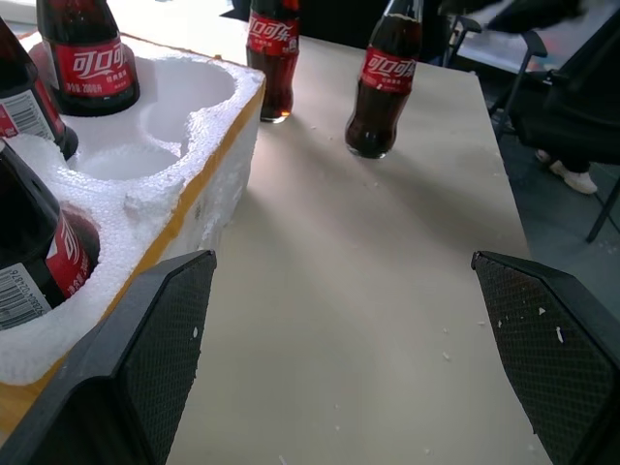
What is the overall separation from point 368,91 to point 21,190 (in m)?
0.316

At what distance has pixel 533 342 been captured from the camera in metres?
0.076

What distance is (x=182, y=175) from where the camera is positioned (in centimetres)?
19.0

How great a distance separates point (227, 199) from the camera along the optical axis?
266 mm

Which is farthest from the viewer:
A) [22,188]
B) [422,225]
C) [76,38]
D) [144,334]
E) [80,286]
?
[422,225]

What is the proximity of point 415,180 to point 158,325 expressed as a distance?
0.359 metres

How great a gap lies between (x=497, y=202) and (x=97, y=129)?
36.1 centimetres

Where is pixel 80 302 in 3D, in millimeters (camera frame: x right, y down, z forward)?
(-81, 24, 133)

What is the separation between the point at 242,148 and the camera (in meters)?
0.268

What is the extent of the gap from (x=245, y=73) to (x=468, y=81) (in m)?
0.488

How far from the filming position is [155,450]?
0.217ft

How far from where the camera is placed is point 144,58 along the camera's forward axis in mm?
279

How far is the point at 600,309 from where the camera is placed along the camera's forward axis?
6.7 centimetres

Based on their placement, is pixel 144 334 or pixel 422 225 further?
pixel 422 225

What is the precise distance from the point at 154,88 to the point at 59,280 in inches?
7.95

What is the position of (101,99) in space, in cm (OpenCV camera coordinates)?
(-14.5, -9.4, 26.3)

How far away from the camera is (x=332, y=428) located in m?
0.206

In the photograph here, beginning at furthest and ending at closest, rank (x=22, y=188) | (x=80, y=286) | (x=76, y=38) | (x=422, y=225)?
1. (x=422, y=225)
2. (x=76, y=38)
3. (x=80, y=286)
4. (x=22, y=188)

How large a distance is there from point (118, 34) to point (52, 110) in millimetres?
80

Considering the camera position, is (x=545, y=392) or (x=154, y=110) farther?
(x=154, y=110)

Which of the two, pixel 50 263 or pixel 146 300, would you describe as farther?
pixel 50 263

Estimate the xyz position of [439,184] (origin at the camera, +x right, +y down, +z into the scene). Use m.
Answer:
(0.133, -0.052, 0.394)

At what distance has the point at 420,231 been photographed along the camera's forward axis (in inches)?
13.24
